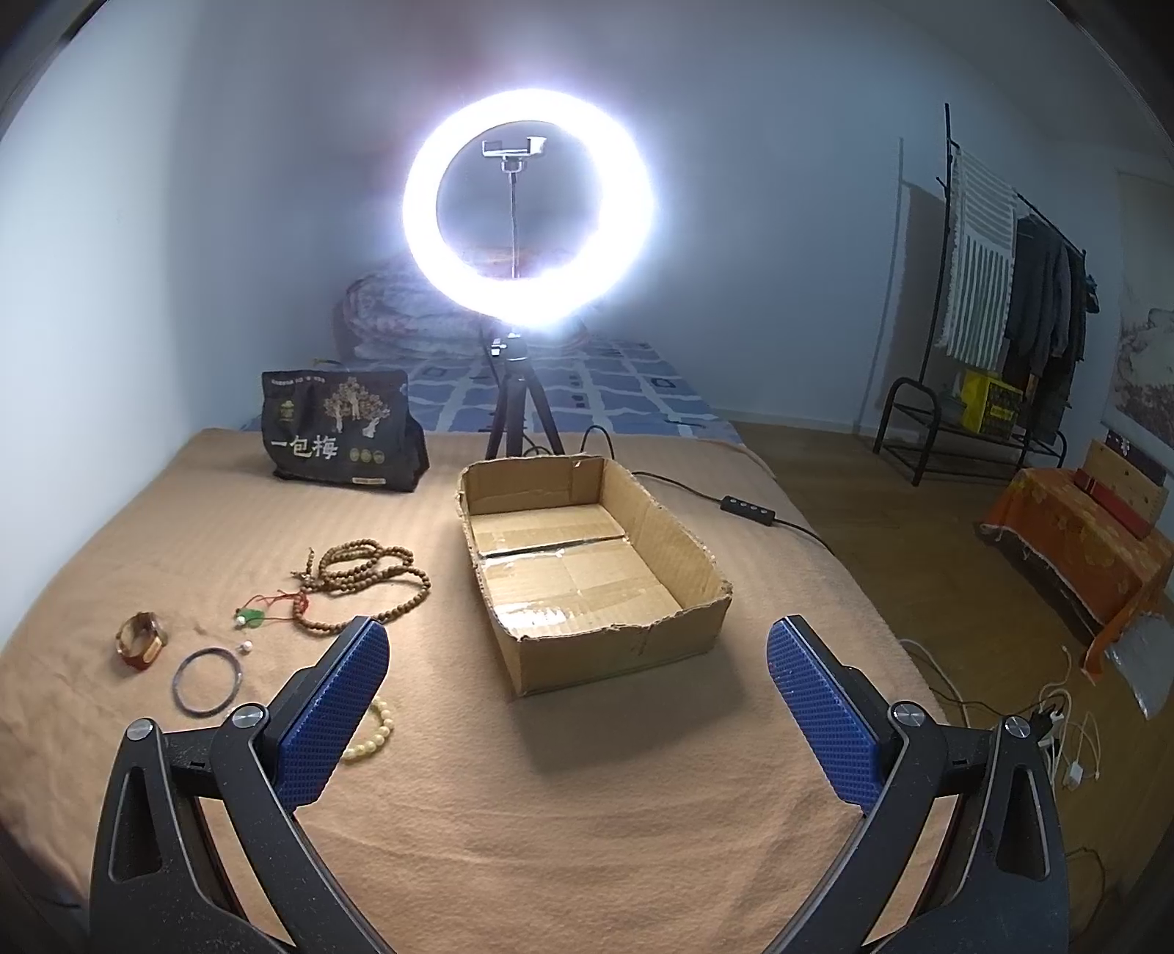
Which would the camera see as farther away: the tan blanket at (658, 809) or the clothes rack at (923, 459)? clothes rack
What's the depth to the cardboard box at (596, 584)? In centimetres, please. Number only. 40.2
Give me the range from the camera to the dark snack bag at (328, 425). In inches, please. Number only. 20.2
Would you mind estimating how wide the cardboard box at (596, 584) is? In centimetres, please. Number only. 19.1
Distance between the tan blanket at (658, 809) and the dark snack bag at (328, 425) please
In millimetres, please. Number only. 545
